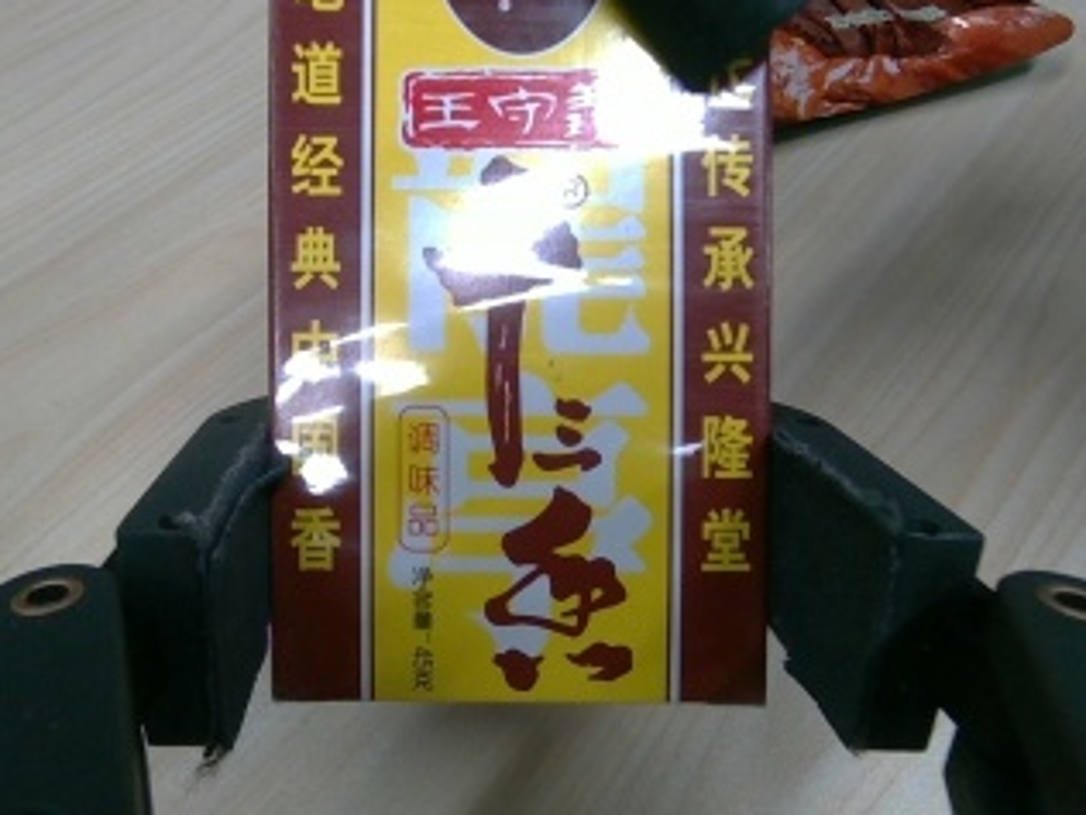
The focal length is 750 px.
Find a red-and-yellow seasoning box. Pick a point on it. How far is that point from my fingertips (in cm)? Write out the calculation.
Where the fingertips would meet: at (507, 452), depth ~ 11.4 cm
Red-and-yellow seasoning box: at (520, 242), depth ~ 8.4 cm
Ahead = object depth - fingertip depth = 8.4 - 11.4 = -3.0 cm
Right of the fingertips ~ -0.1 cm
Down from the fingertips ~ -2.5 cm
Total distance = sqrt(ahead**2 + right**2 + down**2) = sqrt((-3.0)**2 + (-0.1)**2 + (-2.5)**2) = 3.9 cm
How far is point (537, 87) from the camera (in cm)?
8.4
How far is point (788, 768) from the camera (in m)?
0.13
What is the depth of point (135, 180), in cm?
23.6
